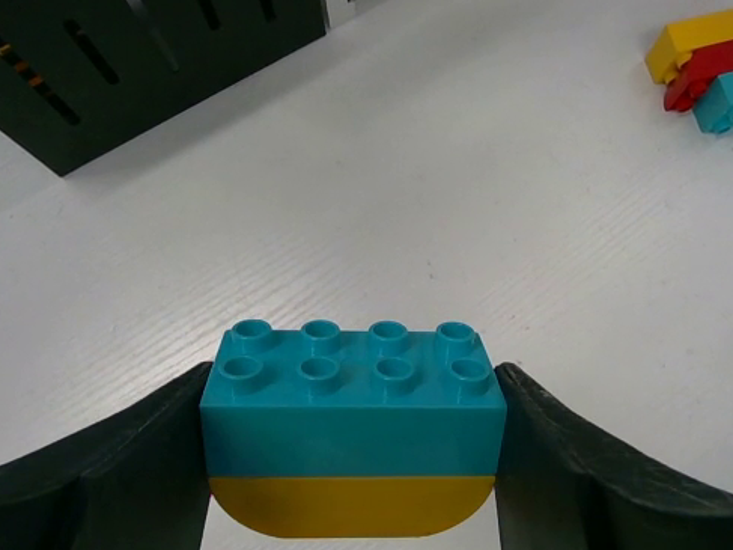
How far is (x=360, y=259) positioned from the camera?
1.116 ft

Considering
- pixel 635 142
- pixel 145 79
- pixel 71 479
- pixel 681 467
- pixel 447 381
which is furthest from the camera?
pixel 635 142

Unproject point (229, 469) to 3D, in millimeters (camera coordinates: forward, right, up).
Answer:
(122, -29, -41)

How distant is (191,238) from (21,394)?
0.13 m

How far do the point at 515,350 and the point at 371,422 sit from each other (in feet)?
0.72

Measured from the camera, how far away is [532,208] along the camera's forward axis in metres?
0.34

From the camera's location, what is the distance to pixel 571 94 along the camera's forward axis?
363 mm

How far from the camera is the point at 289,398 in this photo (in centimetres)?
11.9

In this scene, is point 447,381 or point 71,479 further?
point 447,381

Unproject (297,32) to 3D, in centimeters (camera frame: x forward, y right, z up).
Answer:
(36.4, -4.2, 14.6)

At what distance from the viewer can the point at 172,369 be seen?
328mm

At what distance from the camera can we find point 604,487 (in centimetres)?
7.0

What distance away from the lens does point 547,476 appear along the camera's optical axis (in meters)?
0.09

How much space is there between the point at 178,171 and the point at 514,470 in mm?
306

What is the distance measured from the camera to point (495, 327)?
32.5cm

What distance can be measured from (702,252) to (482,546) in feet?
0.67

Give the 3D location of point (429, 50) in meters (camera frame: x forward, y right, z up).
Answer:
(0.376, 0.040, 0.140)

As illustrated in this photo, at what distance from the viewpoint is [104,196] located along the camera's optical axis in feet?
1.18

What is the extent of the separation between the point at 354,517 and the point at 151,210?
27.5 centimetres

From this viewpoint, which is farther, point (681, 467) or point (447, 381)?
point (681, 467)

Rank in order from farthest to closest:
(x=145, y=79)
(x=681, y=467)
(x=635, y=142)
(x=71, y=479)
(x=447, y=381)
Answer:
(x=635, y=142) → (x=145, y=79) → (x=681, y=467) → (x=447, y=381) → (x=71, y=479)

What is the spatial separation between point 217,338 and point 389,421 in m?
0.23

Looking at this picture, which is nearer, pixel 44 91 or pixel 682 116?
pixel 44 91
